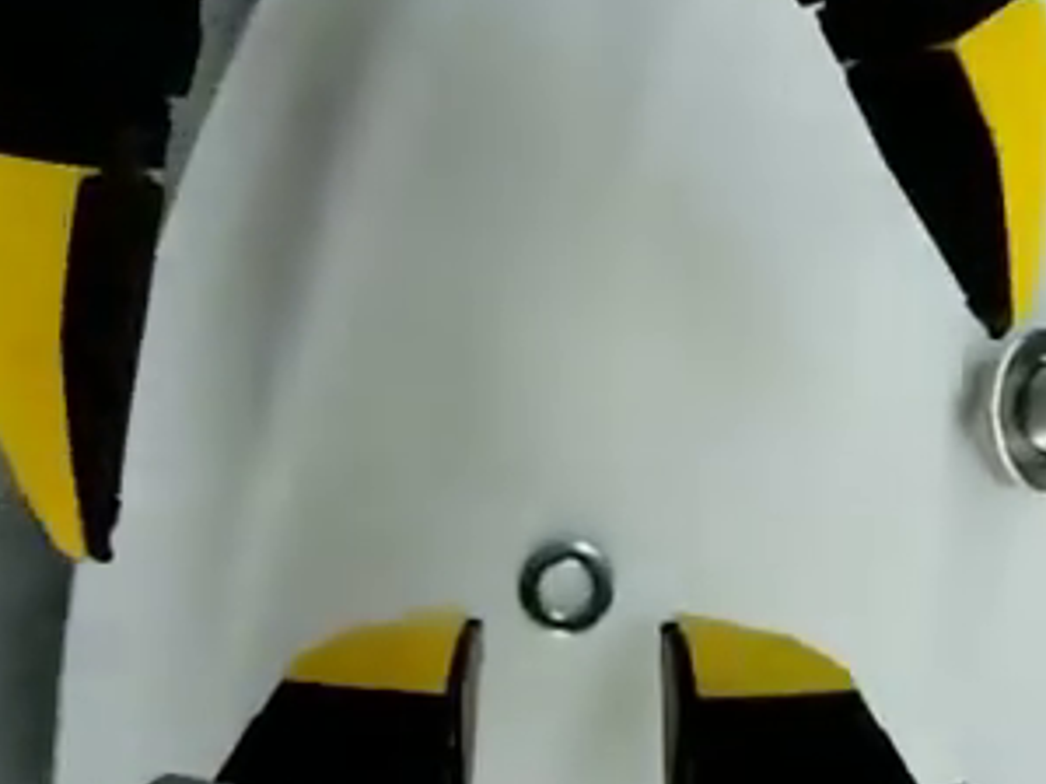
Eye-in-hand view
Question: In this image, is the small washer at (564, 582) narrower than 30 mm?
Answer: yes

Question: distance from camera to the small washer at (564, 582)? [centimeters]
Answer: roughly 14.3 cm

